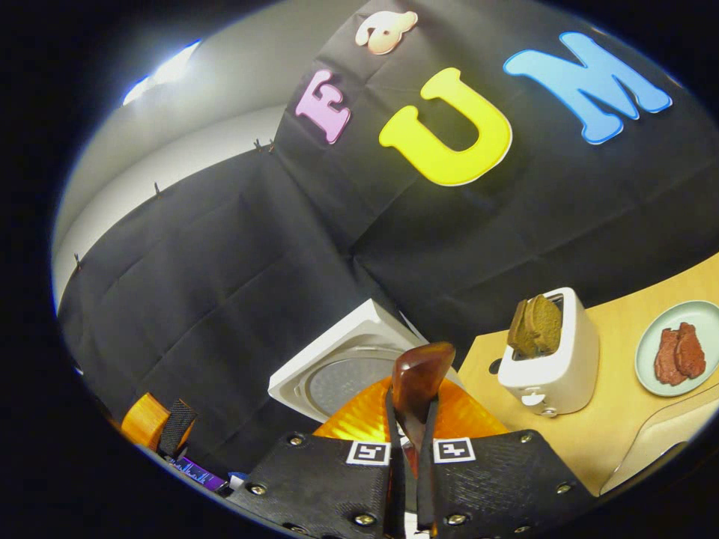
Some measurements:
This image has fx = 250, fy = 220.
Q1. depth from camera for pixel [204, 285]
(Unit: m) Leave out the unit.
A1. 0.879

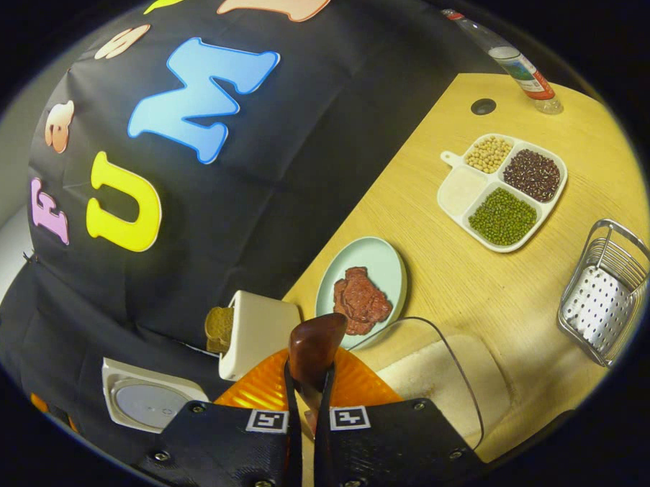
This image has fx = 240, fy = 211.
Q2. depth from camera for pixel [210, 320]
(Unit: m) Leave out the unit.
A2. 0.386

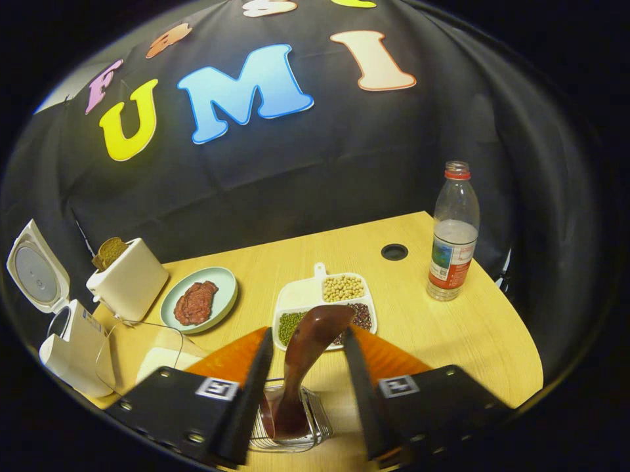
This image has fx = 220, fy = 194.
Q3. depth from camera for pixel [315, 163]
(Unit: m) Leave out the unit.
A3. 0.507

